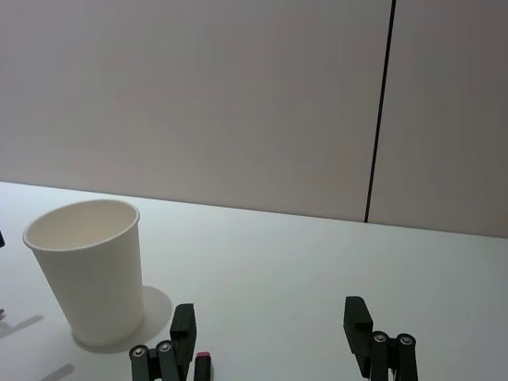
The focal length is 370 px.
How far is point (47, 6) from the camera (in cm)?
48.0
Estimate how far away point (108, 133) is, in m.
0.555
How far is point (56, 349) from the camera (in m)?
0.322
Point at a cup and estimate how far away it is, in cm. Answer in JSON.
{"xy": [88, 270], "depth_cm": 27.6}
